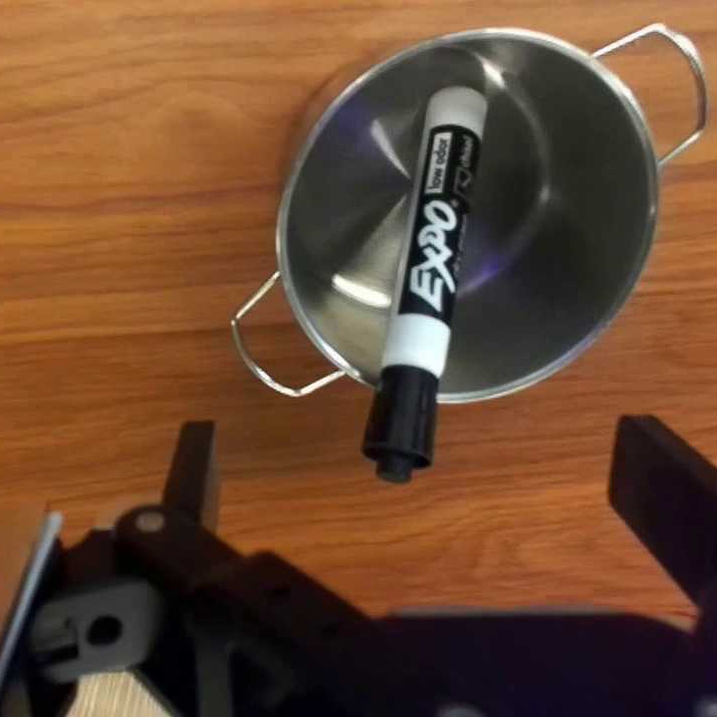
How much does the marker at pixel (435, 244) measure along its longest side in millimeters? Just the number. 118
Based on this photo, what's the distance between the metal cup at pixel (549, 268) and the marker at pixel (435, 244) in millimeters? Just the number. 44
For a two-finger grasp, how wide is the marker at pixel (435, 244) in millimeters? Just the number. 16
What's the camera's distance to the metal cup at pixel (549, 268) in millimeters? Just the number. 228
